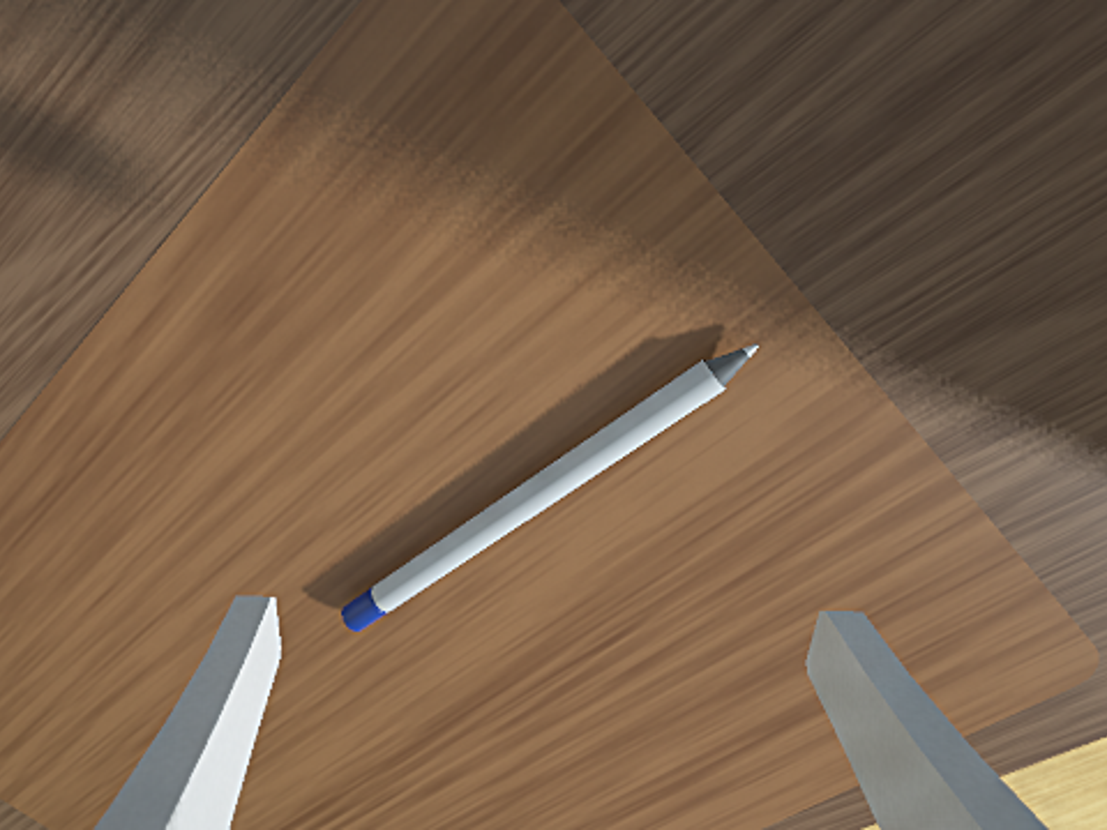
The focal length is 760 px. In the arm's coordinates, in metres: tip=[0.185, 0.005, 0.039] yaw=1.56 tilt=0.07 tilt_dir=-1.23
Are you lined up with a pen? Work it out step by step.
Pen: pixel (547, 485)
Spot straight below the gripper: (540, 406)
Offset right in the image ≈ 0.002 m
Offset up in the image ≈ -0.017 m
Image right, in the arm's axes = (cos(yaw), sin(yaw)) = (cos(1.56), sin(1.56)) = (0.011, 1.000)
Image up, in the arm's axes = (-sin(yaw), cos(yaw)) = (-1.000, 0.011)
Move = offset right * image right + offset up * image up = 0.002 * (0.011, 1.000) + (-0.017) * (-1.000, 0.011) = (0.017, 0.002) m
New position = tip + move = (0.185, 0.005) + (0.017, 0.002) = (0.202, 0.007) m
Distance to move = sqrt(0.017^2 + 0.002^2) = 0.017 m
Lined up (within 0.02 m)? 0.017 < 0.02, so yes
